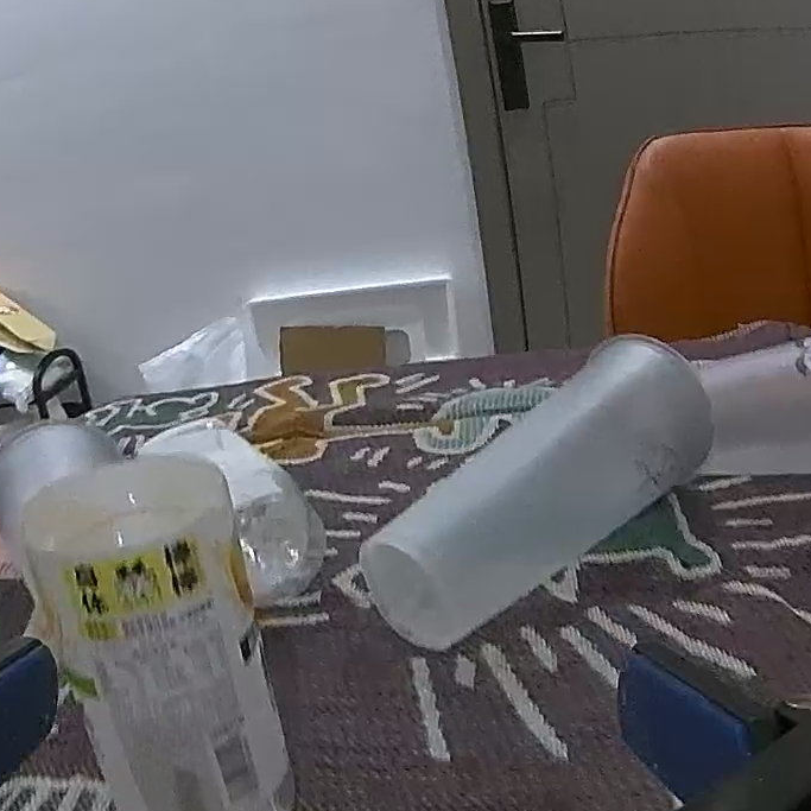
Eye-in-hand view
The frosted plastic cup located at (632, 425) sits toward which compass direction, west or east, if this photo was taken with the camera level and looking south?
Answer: west
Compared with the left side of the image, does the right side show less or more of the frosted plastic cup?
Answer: more
